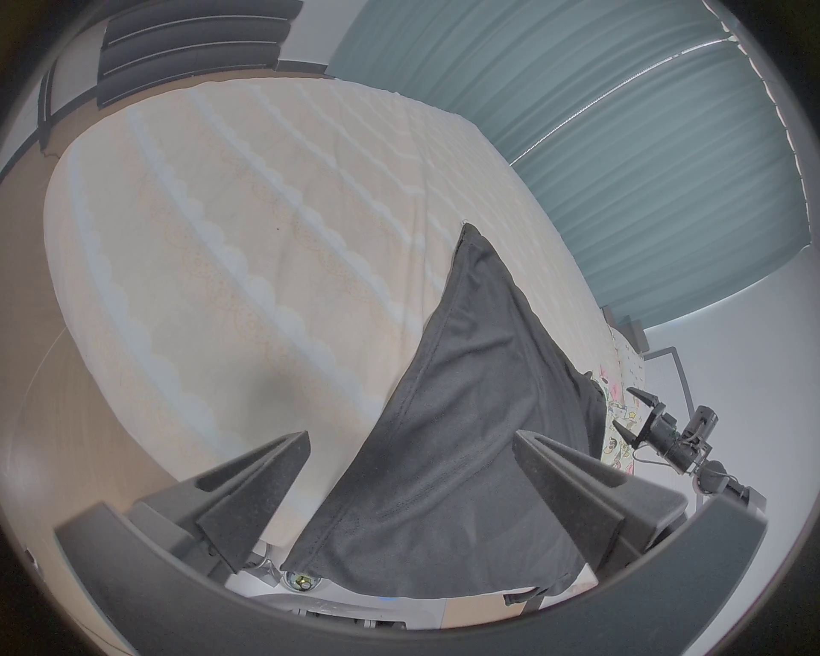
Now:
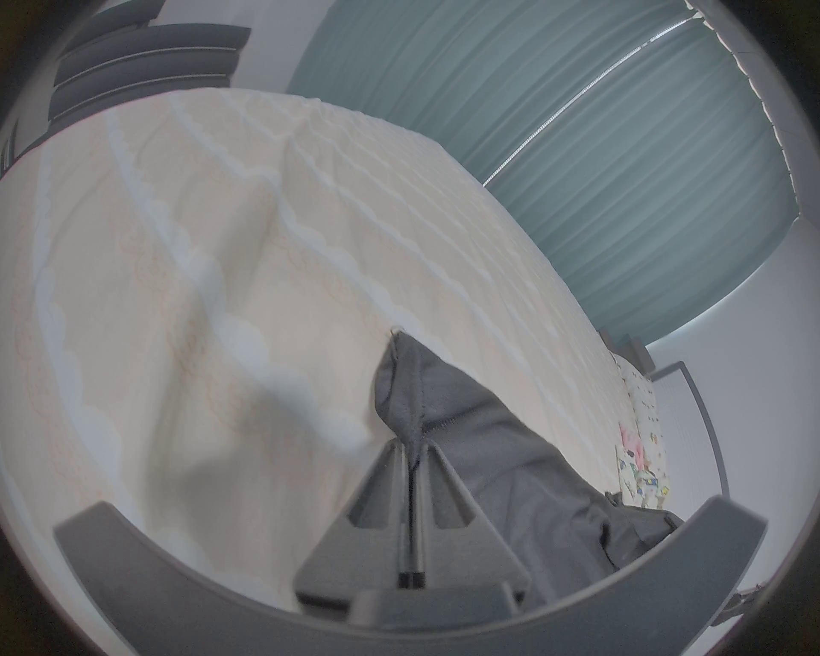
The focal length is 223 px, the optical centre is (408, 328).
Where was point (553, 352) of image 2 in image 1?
[544, 281]
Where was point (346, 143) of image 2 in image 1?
[428, 137]
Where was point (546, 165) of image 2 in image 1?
[567, 154]
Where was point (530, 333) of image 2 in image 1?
[528, 263]
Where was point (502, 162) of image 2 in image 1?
[528, 146]
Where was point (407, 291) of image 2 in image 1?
[472, 221]
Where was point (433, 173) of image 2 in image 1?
[474, 158]
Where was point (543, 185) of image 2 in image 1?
[563, 171]
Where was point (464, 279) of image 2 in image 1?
[494, 224]
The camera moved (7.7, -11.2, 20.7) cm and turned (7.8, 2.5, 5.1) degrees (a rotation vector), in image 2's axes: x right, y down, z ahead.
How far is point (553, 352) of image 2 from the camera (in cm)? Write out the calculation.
Same point in image 1: (544, 281)
Lens distortion: too large to triangulate
Depth by eye: about 30.3 cm
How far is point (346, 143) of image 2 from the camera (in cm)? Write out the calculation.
Same point in image 1: (428, 137)
Lens distortion: too large to triangulate
Depth by eye: about 24.8 cm
